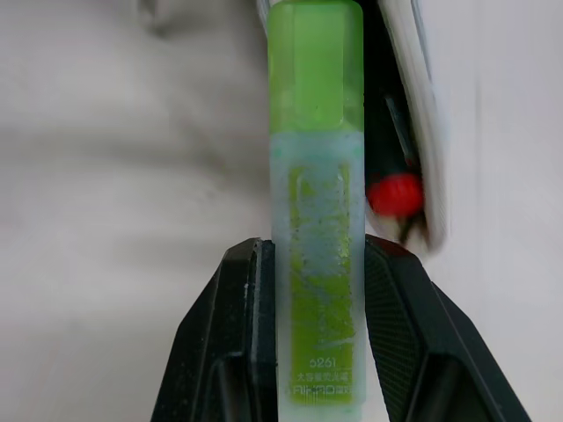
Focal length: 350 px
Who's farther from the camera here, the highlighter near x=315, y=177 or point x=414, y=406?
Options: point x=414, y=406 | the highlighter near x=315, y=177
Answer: the highlighter near x=315, y=177
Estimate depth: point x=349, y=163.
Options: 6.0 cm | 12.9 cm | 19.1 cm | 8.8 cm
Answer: 8.8 cm
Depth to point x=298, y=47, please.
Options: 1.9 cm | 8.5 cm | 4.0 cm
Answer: 8.5 cm
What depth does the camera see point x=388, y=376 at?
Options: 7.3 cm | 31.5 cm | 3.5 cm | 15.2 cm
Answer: 7.3 cm
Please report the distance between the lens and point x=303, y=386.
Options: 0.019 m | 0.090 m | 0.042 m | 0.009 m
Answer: 0.090 m
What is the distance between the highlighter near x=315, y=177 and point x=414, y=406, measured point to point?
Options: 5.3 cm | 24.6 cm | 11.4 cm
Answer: 5.3 cm
